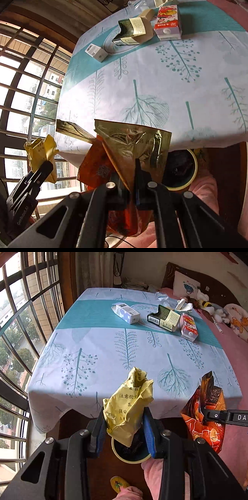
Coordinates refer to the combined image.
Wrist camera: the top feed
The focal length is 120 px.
Q: The spot at 172,120 or the bin seen at 181,170, which one's closer? Return JSON.
A: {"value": "spot at 172,120"}
Q: The spot at 125,70 or the yellow paper seen at 41,154, which one's closer? Return JSON.
A: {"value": "yellow paper seen at 41,154"}
Q: The spot at 69,139 or the spot at 82,44, which one's closer? Return JSON.
A: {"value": "spot at 69,139"}
Q: The spot at 154,102 or the spot at 116,43, which one's closer? Return JSON.
A: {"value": "spot at 154,102"}
Q: Guess how far the spot at 136,58 is from the lens. Report lengths in inches. Return JSON.
A: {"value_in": 9.0}
Q: What's the 3D distance the bin seen at 181,170 to the yellow paper seen at 41,154? Report lengths in inches. Return JSON.
A: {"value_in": 29.4}
